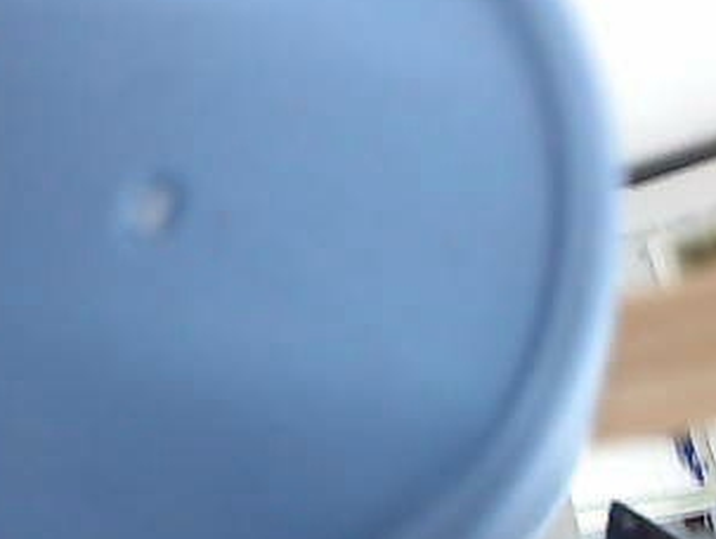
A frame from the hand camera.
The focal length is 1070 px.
Q1. Looking at this photo, what's the depth of the surface at column 232, row 296?
1: 146 mm
2: 79 mm
A1. 2

Q2. How far from the camera would you say the surface at column 473, row 341 is?
1: 40 mm
2: 80 mm
3: 20 mm
4: 157 mm
A2. 2

Q3. From this vantage point, how far off is the surface at column 341, row 81?
1: 45 mm
2: 82 mm
A3. 2

